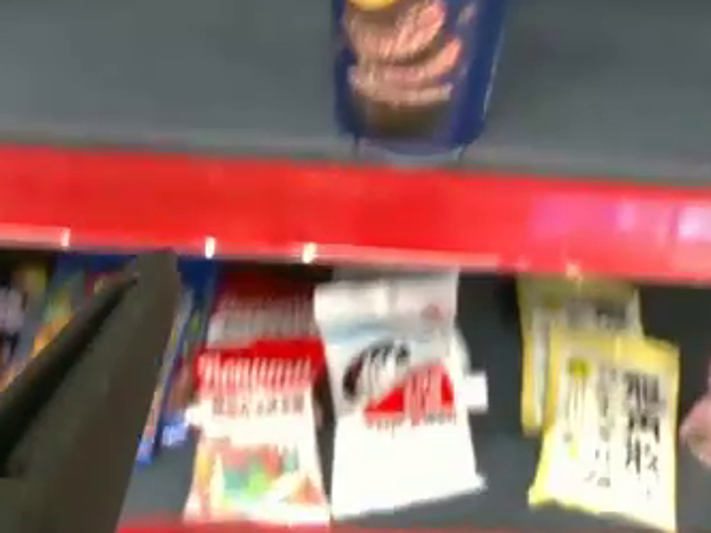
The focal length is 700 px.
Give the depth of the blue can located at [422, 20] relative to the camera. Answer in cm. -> 24.0 cm
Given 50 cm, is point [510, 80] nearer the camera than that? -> yes
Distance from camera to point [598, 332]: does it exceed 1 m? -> no
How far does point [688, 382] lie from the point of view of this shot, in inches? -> 28.2 in
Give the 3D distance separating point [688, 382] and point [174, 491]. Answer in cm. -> 52.9 cm
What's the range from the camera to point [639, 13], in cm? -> 37.1 cm
